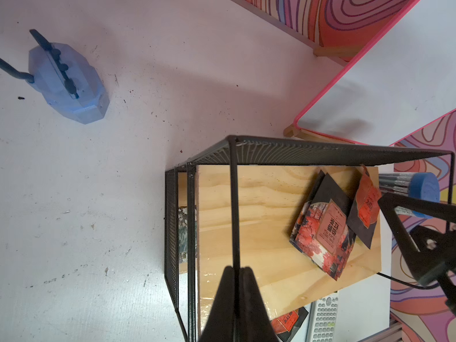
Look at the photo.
Input: In this picture, how far from the camera is the orange label at <333, 221>? Round it.
Output: 24 centimeters
Input: How big is the sideways gap from the hand to the orange label at <333, 221>, and which way? Round it.
Output: right 12 centimeters
